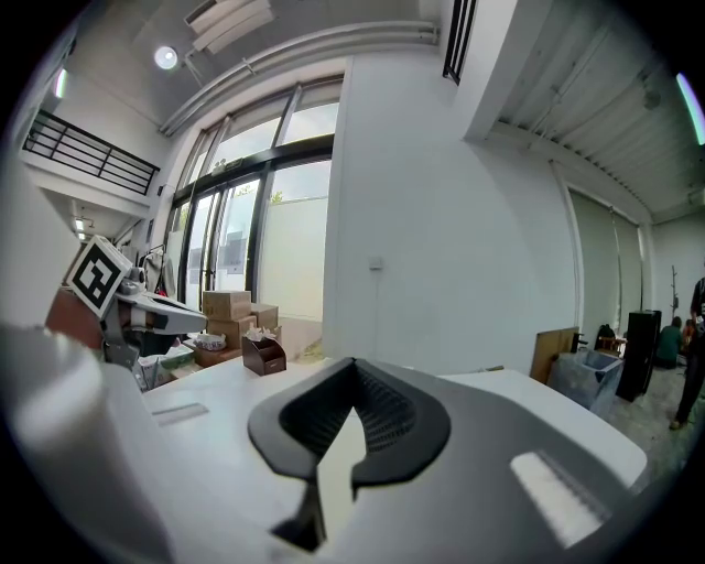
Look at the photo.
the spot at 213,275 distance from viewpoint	177 cm
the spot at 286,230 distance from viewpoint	164 cm
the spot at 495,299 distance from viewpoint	96 cm
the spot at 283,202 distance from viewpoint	169 cm
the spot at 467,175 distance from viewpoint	103 cm
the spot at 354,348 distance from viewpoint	112 cm
